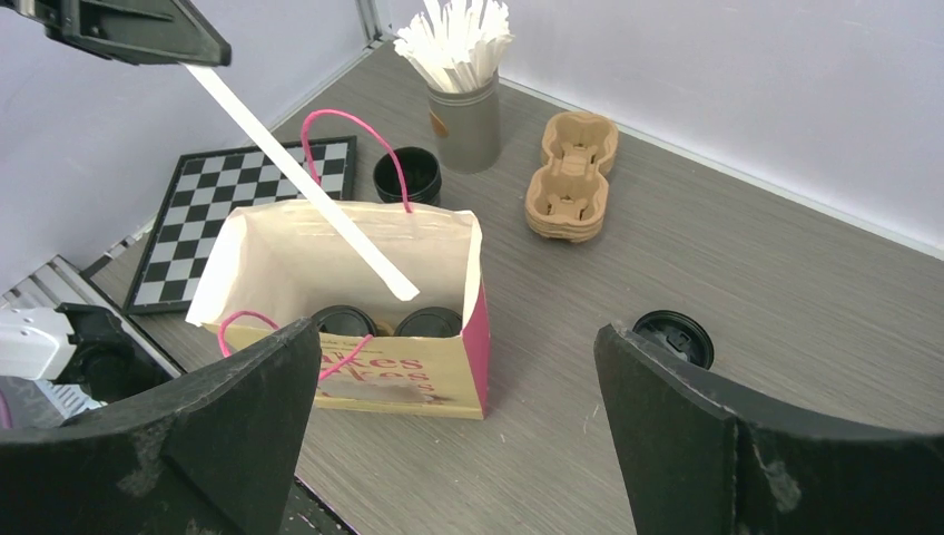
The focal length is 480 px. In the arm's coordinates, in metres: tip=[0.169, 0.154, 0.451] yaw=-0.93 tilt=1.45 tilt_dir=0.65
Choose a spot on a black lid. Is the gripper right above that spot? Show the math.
Black lid: at (434, 322)
Going straight down, the gripper lands at: (496, 514)
Gap right in the image: about -0.056 m
Gap up in the image: about 0.173 m
Image right, in the arm's axes = (cos(yaw), sin(yaw)) = (cos(-0.93), sin(-0.93)) = (0.598, -0.802)
Image up, in the arm's axes = (-sin(yaw), cos(yaw)) = (0.802, 0.598)
Move = gap right * image right + gap up * image up = -0.056 * (0.598, -0.802) + 0.173 * (0.802, 0.598) = (0.105, 0.148) m
New position = tip + move = (0.169, 0.154) + (0.105, 0.148) = (0.274, 0.302) m
Distance to move = sqrt(0.105^2 + 0.148^2) = 0.181 m
Lined up (within 0.02 m)? 0.181 >= 0.02, so no
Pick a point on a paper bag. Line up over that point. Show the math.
Paper bag: at (286, 270)
Going straight down, the gripper lands at: (496, 514)
Gap right in the image: about -0.198 m
Gap up in the image: about 0.203 m
Image right, in the arm's axes = (cos(yaw), sin(yaw)) = (cos(-0.93), sin(-0.93)) = (0.598, -0.802)
Image up, in the arm's axes = (-sin(yaw), cos(yaw)) = (0.802, 0.598)
Move = gap right * image right + gap up * image up = -0.198 * (0.598, -0.802) + 0.203 * (0.802, 0.598) = (0.044, 0.280) m
New position = tip + move = (0.169, 0.154) + (0.044, 0.280) = (0.213, 0.434) m
Distance to move = sqrt(0.044^2 + 0.280^2) = 0.283 m
Already lined up (within 0.02 m)? 0.283 >= 0.02, so no
